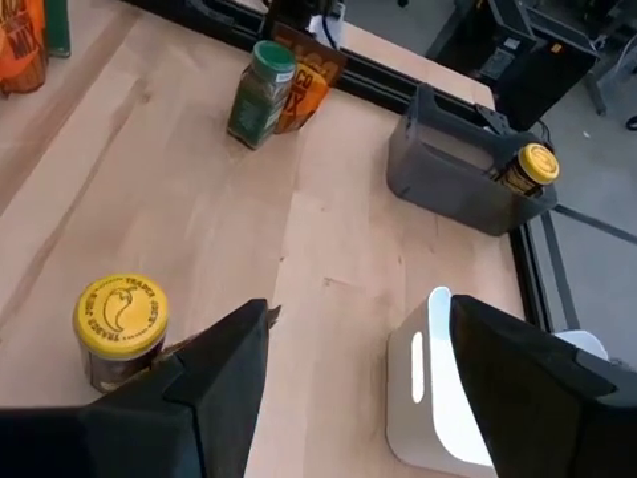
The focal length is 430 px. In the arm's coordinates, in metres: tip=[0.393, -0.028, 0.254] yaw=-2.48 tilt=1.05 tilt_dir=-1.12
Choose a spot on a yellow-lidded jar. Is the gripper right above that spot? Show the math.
Yellow-lidded jar: pixel (120, 318)
Going straight down, the gripper lands at: (204, 474)
Offset right in the picture ~ -0.071 m
Offset up in the picture ~ 0.057 m
Picture right, in the arm's axes = (cos(yaw), sin(yaw)) = (cos(-2.48), sin(-2.48)) = (-0.789, -0.614)
Picture up, in the arm's axes = (-sin(yaw), cos(yaw)) = (0.614, -0.789)
Move = offset right * picture right + offset up * picture up = -0.071 * (-0.789, -0.614) + 0.057 * (0.614, -0.789) = (0.091, -0.001) m
New position = tip + move = (0.393, -0.028) + (0.091, -0.001) = (0.484, -0.029) m
Distance to move = sqrt(0.091**2 + (-0.001)**2) = 0.091 m
Lined up (within 0.02 m)? 0.091 >= 0.02, so no
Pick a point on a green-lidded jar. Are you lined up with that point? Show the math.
Green-lidded jar: pixel (267, 75)
Going straight down, the gripper lands at: (204, 474)
Offset right in the picture ~ -0.007 m (measured parallel to the ground, though from here the point appears right of the landing spot)
Offset up in the picture ~ 0.323 m
Picture right, in the arm's axes = (cos(yaw), sin(yaw)) = (cos(-2.48), sin(-2.48)) = (-0.789, -0.614)
Picture up, in the arm's axes = (-sin(yaw), cos(yaw)) = (0.614, -0.789)
Move = offset right * picture right + offset up * picture up = -0.007 * (-0.789, -0.614) + 0.323 * (0.614, -0.789) = (0.204, -0.251) m
New position = tip + move = (0.393, -0.028) + (0.204, -0.251) = (0.597, -0.279) m
Distance to move = sqrt(0.204**2 + (-0.251)**2) = 0.323 m
Lined up (within 0.02 m)? 0.323 >= 0.02, so no
